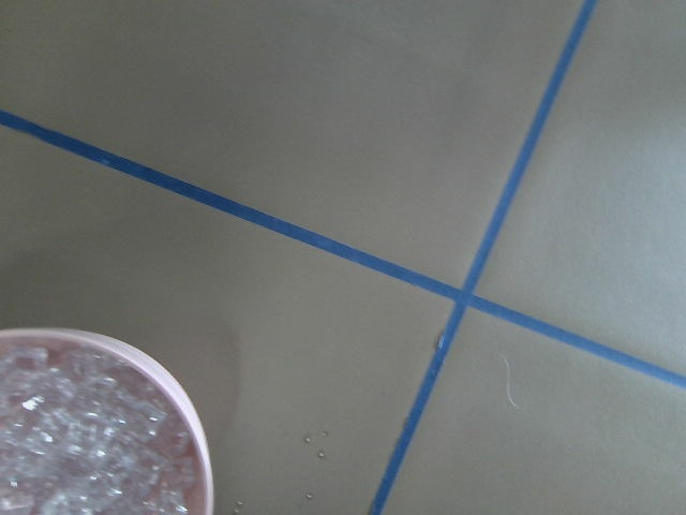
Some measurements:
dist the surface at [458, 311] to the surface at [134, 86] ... 29.5 centimeters.
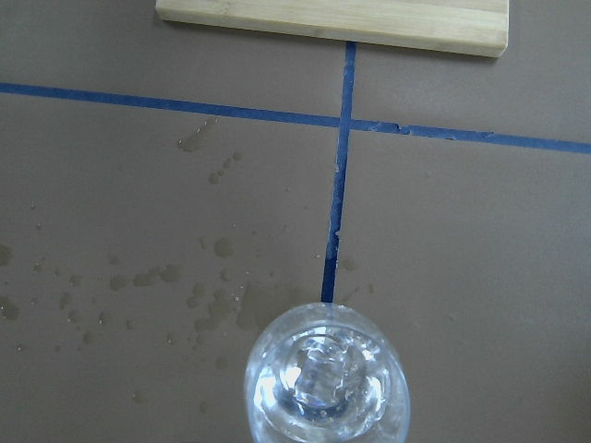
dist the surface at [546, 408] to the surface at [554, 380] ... 2.4 centimeters.
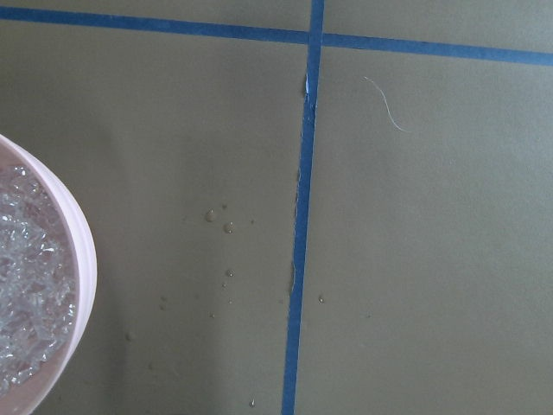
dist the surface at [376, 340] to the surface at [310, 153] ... 16.0 centimeters.
